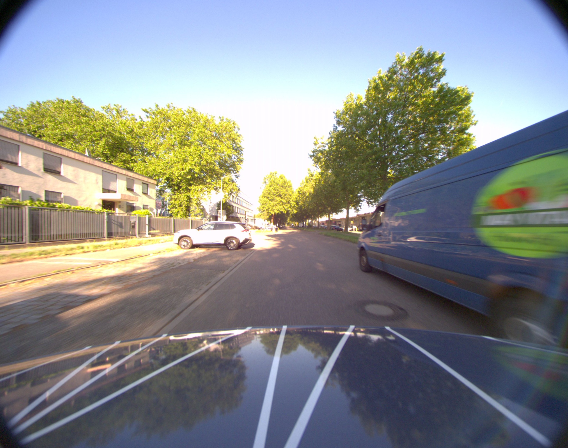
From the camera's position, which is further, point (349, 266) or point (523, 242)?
point (349, 266)

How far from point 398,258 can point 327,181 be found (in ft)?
97.1

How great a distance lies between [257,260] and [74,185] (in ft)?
60.9

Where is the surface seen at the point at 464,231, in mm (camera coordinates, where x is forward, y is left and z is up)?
(2721, -2446, -79)

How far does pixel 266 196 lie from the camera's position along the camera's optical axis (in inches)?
2414

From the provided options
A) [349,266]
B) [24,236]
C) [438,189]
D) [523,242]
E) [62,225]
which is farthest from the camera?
[62,225]

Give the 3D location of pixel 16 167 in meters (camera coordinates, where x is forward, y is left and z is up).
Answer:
(13.05, 17.58, 3.83)

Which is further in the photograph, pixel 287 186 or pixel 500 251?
pixel 287 186

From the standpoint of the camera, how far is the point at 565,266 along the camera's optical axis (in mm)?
1712

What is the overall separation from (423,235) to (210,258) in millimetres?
8701

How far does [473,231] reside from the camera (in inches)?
102

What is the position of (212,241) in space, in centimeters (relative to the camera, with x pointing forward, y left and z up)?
(1162, 423, -90)

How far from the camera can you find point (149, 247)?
499 inches

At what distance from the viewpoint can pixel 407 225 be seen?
4.02 m

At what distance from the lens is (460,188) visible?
9.58 feet

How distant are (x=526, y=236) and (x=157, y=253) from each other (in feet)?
40.1

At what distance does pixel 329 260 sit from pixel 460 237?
25.3 feet

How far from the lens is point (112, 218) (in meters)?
14.7

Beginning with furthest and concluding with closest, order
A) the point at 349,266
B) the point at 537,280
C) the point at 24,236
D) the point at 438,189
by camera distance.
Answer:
the point at 24,236 → the point at 349,266 → the point at 438,189 → the point at 537,280

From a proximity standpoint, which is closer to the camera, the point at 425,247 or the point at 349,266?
the point at 425,247

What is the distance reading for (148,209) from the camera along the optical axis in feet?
84.0

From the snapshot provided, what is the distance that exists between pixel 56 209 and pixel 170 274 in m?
10.9

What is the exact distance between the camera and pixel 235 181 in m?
34.4
